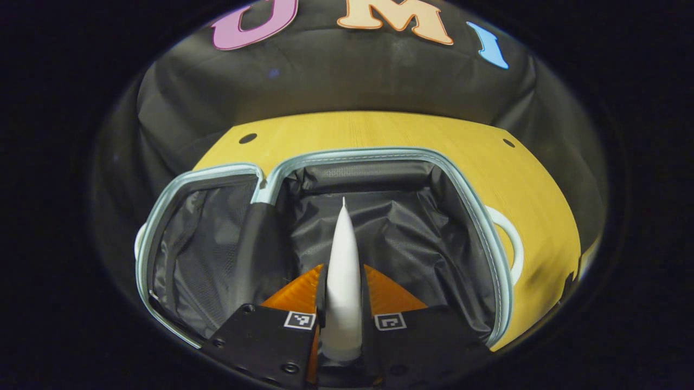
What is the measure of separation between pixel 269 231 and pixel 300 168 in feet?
0.322

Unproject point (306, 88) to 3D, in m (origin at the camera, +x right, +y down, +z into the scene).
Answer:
(-0.112, -0.349, 0.385)

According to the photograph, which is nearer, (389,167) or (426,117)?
(389,167)

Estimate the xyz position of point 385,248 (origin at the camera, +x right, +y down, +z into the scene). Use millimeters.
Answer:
(45, 65, 189)

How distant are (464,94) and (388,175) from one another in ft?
1.675

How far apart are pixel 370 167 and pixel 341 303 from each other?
17.2 cm

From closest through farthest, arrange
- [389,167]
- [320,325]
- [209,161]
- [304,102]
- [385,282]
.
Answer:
[320,325], [385,282], [389,167], [209,161], [304,102]

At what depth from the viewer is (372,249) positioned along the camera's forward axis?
7.40 inches

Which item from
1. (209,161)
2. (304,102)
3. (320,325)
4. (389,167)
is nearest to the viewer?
(320,325)

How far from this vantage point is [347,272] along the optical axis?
4.29 inches

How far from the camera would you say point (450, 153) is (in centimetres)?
33.4

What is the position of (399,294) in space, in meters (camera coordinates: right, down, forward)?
(0.032, 0.066, 0.087)

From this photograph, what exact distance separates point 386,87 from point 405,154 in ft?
1.154

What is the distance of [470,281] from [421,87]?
1.795 feet

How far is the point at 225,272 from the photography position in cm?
13.9

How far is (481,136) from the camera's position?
0.404m

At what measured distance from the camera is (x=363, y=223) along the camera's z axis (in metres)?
0.209

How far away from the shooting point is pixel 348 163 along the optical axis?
0.207m

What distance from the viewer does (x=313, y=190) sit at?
0.230 metres

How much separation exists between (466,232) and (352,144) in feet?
0.953

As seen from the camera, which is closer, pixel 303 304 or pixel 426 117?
pixel 303 304

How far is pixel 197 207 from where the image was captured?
0.197 m

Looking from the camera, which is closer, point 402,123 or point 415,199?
point 415,199
